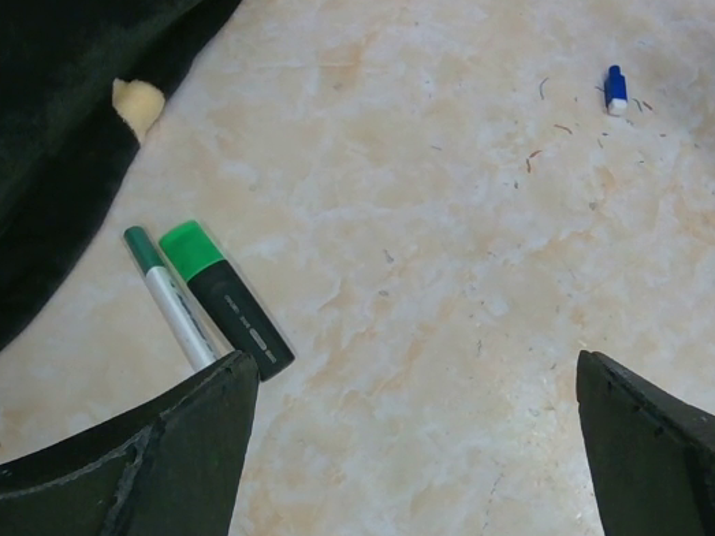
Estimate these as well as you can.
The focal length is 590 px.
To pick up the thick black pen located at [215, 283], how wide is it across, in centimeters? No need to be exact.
Roughly 3 centimeters

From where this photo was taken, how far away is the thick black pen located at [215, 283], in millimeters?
Roughly 341 millimeters

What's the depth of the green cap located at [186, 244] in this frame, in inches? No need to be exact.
Roughly 14 inches

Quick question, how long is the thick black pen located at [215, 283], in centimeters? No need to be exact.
Roughly 10 centimeters

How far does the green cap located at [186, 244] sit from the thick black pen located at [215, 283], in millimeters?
Roughly 31 millimeters

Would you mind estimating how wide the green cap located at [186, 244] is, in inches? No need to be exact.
Roughly 1 inch

